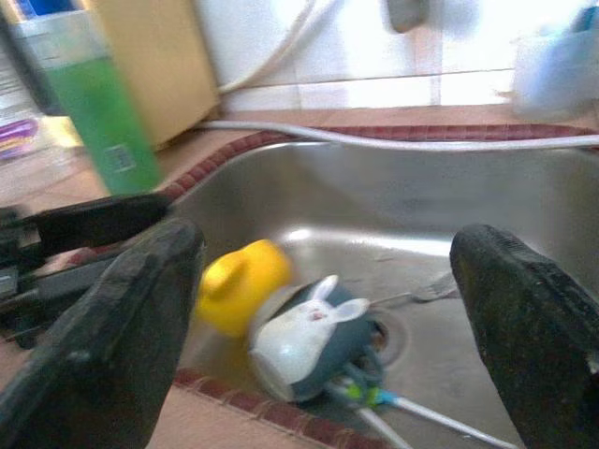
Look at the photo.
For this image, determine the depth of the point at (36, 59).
32.3 cm
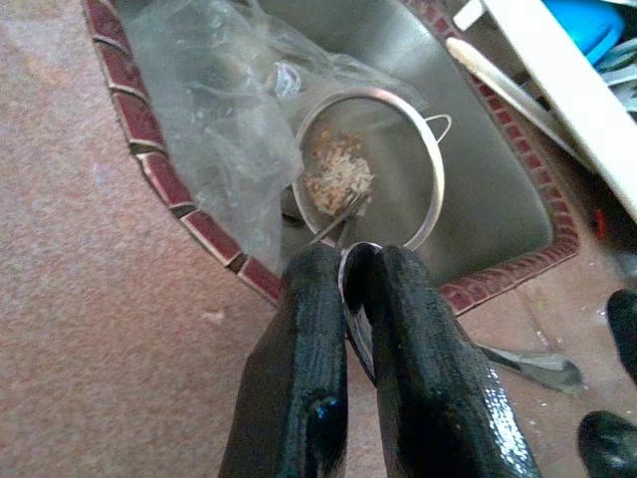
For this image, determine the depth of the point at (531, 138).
43.6 cm
